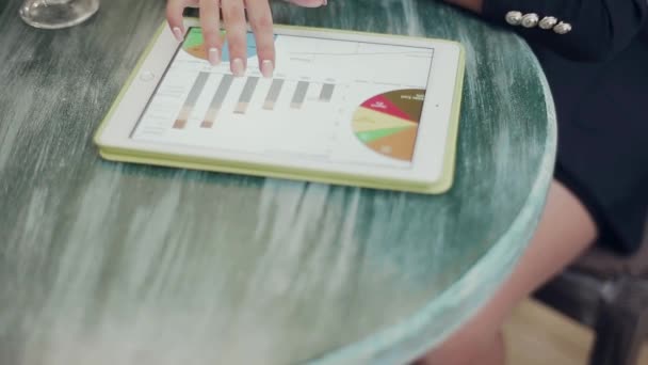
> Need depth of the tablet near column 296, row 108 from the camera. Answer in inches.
About 28.1 in.
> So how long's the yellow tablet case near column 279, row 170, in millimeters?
About 234 mm.
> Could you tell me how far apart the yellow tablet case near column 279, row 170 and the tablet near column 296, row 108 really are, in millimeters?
About 60 mm.
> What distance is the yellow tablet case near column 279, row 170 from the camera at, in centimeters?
About 67.2 cm.
